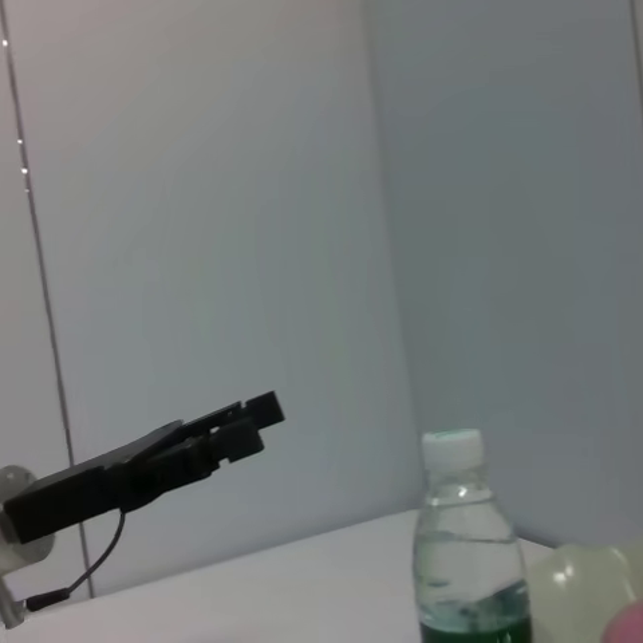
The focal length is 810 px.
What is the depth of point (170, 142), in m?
0.842
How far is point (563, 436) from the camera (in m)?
0.735
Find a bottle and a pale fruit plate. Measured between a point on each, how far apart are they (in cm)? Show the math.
Bottle: pixel (469, 561), depth ≈ 41.9 cm
Pale fruit plate: pixel (582, 586), depth ≈ 56.6 cm
Difference in the image plane ≈ 11.9 cm
Depth difference = 56.6 - 41.9 = 14.7 cm
Total distance = √(difference in the image plane² + depth difference²) = √(11.9² + 14.7²) = 18.9 cm
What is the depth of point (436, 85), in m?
0.816
